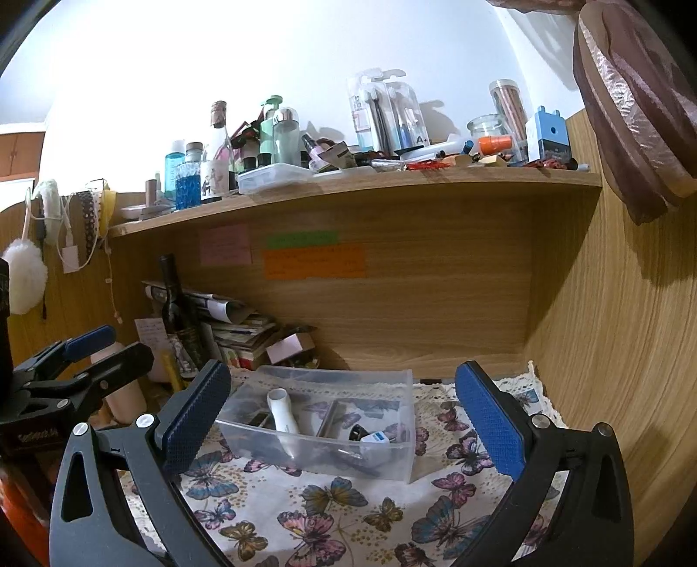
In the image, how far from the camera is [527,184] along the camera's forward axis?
21.5 cm

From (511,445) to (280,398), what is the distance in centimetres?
39.5

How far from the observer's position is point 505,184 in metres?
0.230

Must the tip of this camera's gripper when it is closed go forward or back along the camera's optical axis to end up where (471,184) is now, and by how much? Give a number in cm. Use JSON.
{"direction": "forward", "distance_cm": 10.2}

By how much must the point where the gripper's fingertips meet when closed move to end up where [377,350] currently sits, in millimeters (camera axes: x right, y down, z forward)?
(69, 82, 386)

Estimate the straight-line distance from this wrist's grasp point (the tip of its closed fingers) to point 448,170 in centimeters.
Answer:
19.7

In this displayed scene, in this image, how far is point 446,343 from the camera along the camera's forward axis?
478 millimetres

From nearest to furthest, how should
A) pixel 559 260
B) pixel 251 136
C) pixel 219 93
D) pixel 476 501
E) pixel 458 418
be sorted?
pixel 476 501 < pixel 559 260 < pixel 458 418 < pixel 251 136 < pixel 219 93

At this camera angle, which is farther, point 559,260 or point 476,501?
point 559,260

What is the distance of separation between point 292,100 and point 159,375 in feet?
2.130

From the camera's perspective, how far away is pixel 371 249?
0.472 m

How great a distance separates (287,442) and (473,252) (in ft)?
1.342

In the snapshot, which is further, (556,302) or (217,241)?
(217,241)

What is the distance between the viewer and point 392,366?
51.6cm

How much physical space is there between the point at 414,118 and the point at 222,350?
53.1cm

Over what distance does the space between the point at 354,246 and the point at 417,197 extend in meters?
0.156

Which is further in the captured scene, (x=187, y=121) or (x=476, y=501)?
(x=187, y=121)

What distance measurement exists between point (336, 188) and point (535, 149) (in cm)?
27.0

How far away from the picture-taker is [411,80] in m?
0.384

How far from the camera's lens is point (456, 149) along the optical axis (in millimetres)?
234

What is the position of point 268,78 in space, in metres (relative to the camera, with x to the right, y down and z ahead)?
(-0.160, -0.462, 0.440)

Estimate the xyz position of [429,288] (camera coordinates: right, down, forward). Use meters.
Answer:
(0.157, -0.002, 0.463)

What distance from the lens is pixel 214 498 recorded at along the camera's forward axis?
231 mm

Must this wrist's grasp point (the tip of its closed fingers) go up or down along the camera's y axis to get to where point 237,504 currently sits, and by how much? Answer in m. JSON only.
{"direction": "down", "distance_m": 0.220}

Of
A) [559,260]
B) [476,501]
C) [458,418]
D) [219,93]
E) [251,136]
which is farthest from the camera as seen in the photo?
[219,93]

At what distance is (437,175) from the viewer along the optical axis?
8.78 inches

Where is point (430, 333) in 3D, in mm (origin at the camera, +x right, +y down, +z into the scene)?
(166, 82, 483)
